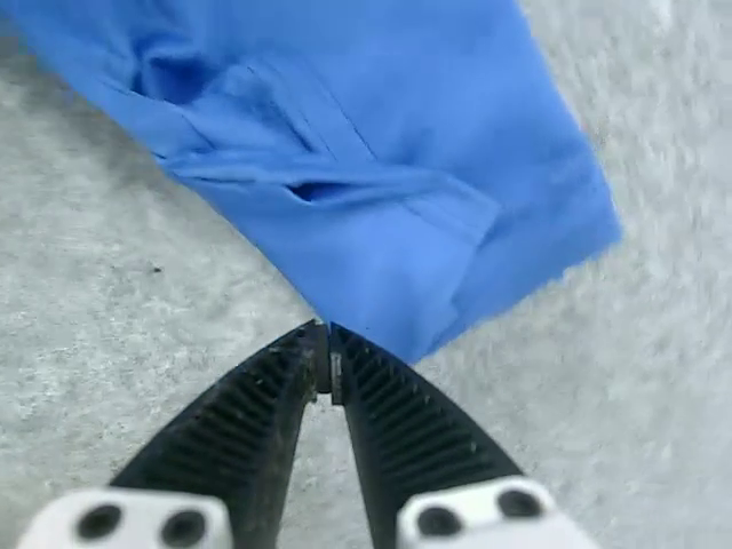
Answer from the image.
camera distance: the point at (x=113, y=112) less than the point at (x=633, y=232)?
yep
What is the distance between the camera and the point at (x=264, y=81)?
0.177 meters
how far away is the point at (x=551, y=315) from the camera in this shot
0.250 meters
Let me know the depth of the point at (x=249, y=455).
0.089 meters
how far away is the point at (x=684, y=344) from the camera in this shot
0.280 meters
Tell me the distance from the camera to the point at (x=146, y=379).
0.212 meters
Quick check: how far is the point at (x=113, y=112) from the point at (x=146, y=379)?
0.107 meters
